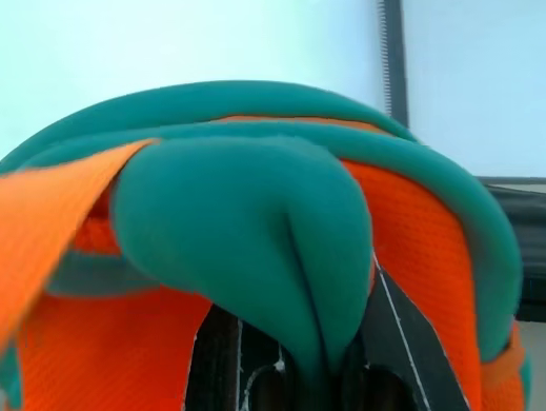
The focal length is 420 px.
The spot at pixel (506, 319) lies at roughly 10 centimetres from the camera.
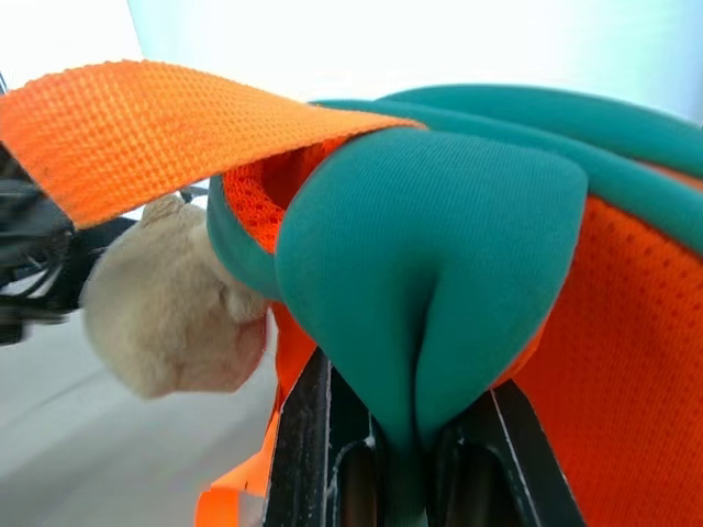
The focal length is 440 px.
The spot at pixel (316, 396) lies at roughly 6 centimetres from the camera.
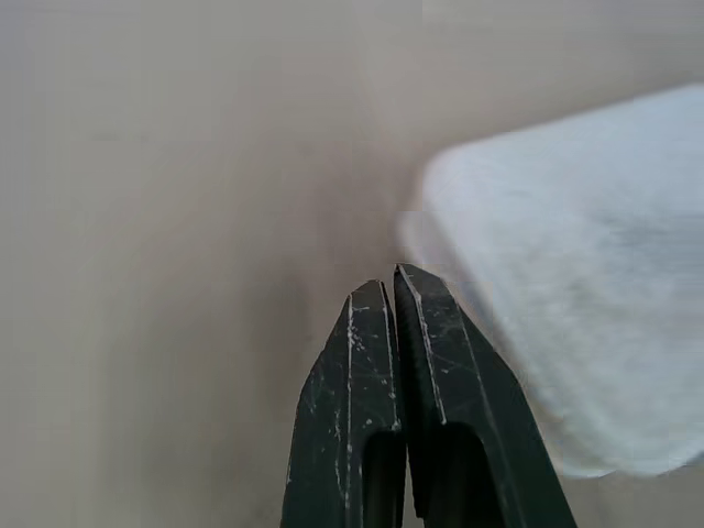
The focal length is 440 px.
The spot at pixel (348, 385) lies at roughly 6 centimetres from the camera.
